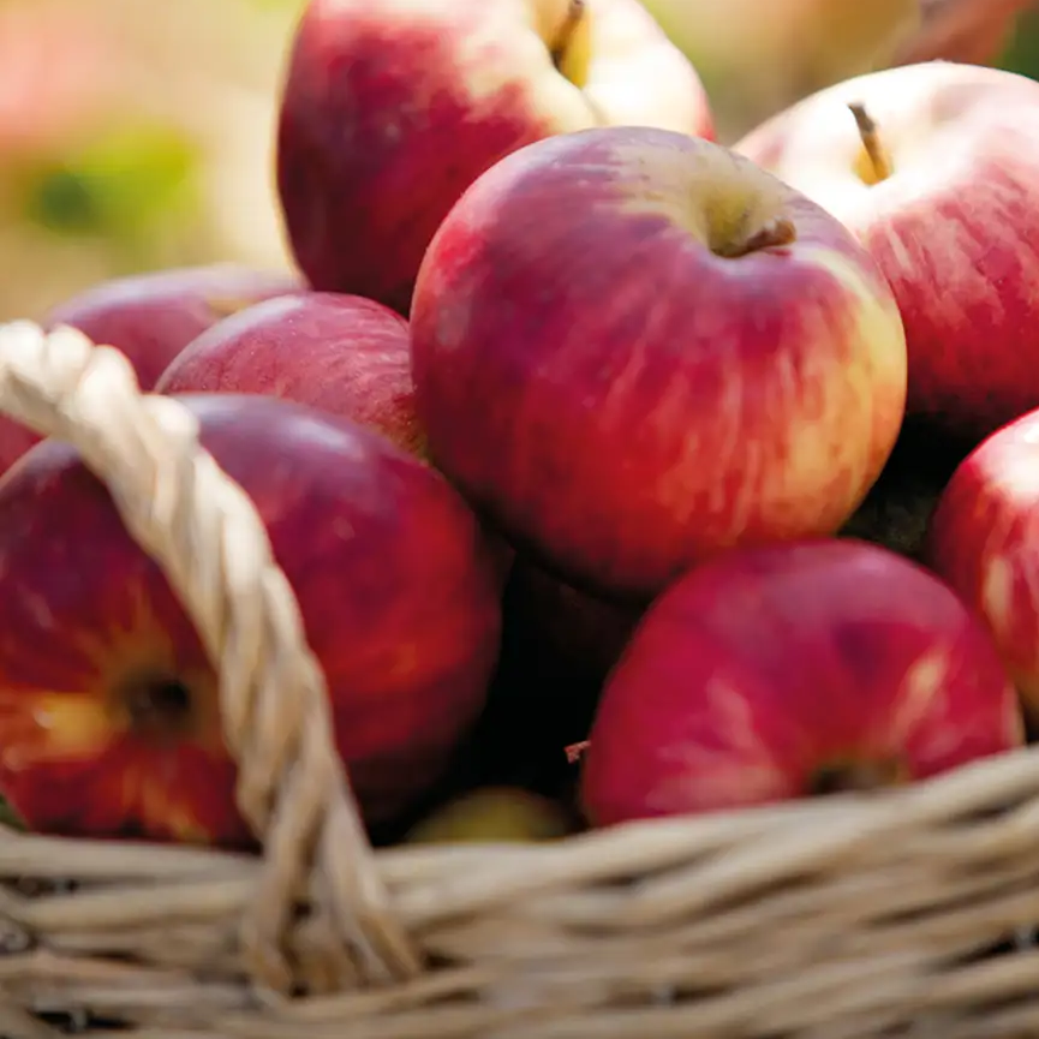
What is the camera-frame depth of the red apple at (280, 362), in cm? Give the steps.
Edges: (158, 381), (423, 447)
Actual size parallel to the image plane ≈ 4.0 cm
Size in the image = √((423 - 158)² + (447 - 381)²) = 273 px
Focal length ≈ 6340 px
Depth = focal length × actual size / size in the image = 6340 × 4.0 / 273 = 92.9 cm
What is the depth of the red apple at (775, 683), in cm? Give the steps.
Edges: (582, 758), (1015, 691)
Actual size parallel to the image plane ≈ 5.9 cm
Size in the image = √((1015 - 582)² + (758 - 691)²) = 438 px
Depth = focal length × actual size / size in the image = 6340 × 5.9 / 438 = 85.4 cm
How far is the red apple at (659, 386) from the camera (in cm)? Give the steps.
Edges: (410, 359), (908, 359)
Actual size parallel to the image plane ≈ 7.0 cm
Size in the image = 908 - 410 = 498 px
Depth = focal length × actual size / size in the image = 6340 × 7.0 / 498 = 89.1 cm
